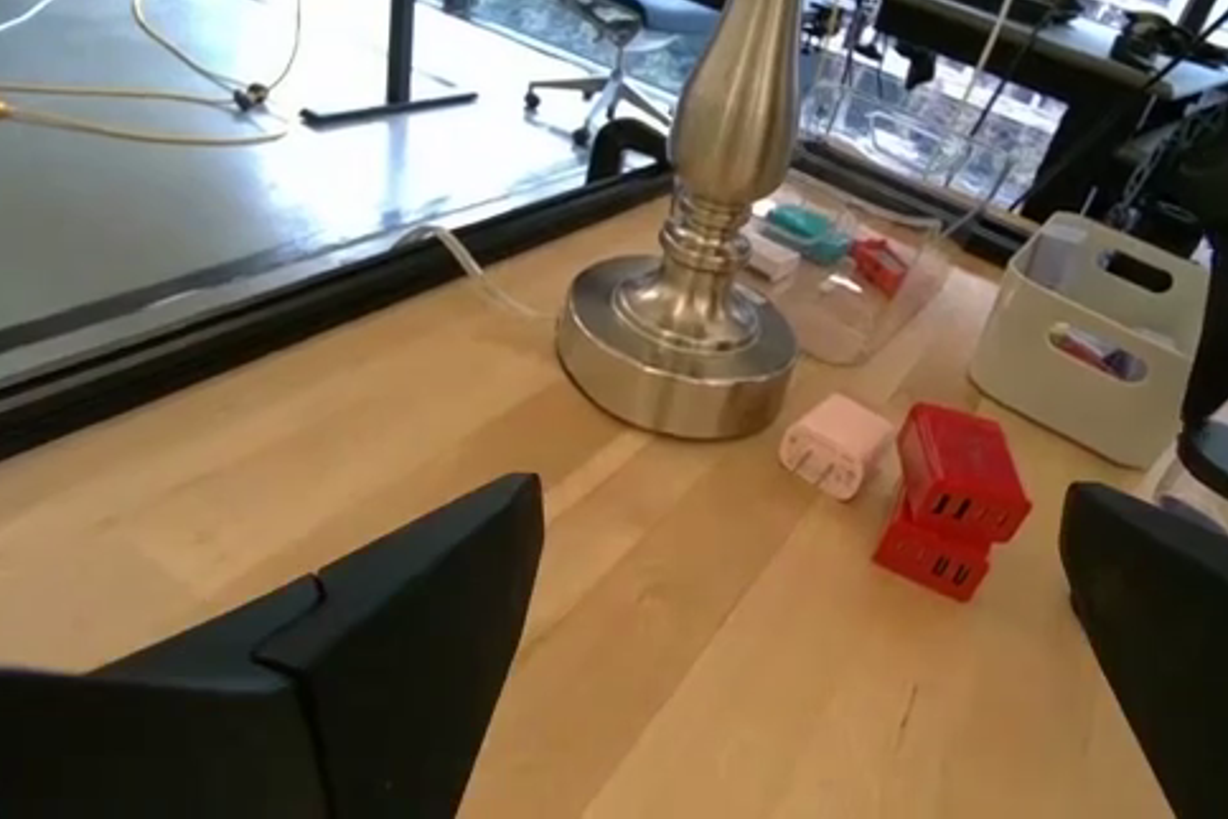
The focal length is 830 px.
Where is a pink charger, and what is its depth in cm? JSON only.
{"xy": [835, 438], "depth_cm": 39.5}
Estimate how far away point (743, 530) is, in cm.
36.6
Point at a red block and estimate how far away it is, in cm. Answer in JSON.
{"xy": [972, 504], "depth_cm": 34.3}
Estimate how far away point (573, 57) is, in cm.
357.7
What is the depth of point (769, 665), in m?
0.310
